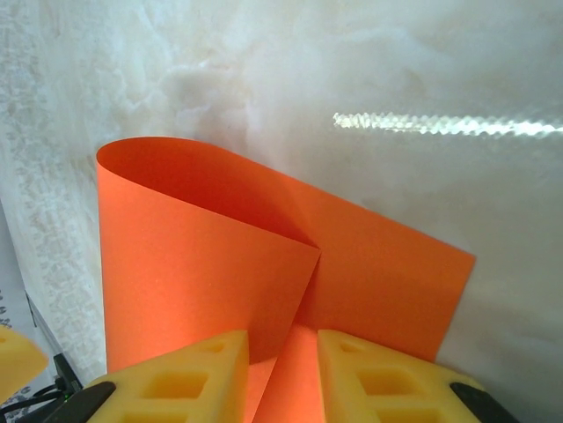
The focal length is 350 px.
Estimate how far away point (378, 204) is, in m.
0.074
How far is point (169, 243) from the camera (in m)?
0.089
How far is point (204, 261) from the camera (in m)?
0.088
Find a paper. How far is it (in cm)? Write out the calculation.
Pixel: (214, 238)
Edges: (101, 236), (433, 357)
Apparent span = √((433 - 101)² + (357 - 236)²) = 353 px
True span ≈ 9.4 cm
Depth = focal length × true span / apparent span = 350 × 9.4 / 353 = 9.3 cm
